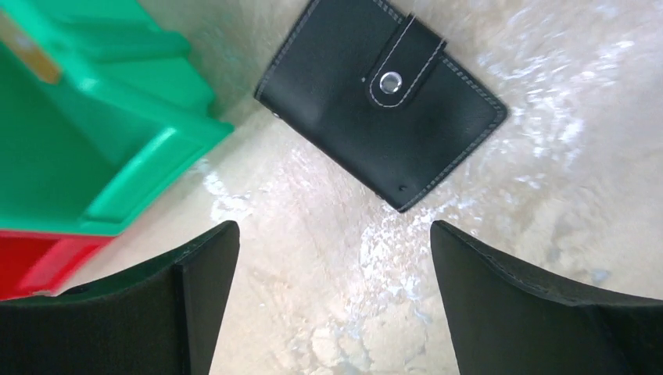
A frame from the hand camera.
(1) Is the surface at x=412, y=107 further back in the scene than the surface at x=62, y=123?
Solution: No
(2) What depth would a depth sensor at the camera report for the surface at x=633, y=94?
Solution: 15.5cm
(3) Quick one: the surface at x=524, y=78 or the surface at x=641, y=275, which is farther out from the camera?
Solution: The surface at x=641, y=275
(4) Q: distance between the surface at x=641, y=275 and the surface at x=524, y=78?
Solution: 13.4cm
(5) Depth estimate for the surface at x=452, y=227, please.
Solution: 13.2cm
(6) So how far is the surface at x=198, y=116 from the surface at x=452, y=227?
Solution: 12.8cm
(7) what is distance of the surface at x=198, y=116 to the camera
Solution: 16.5cm
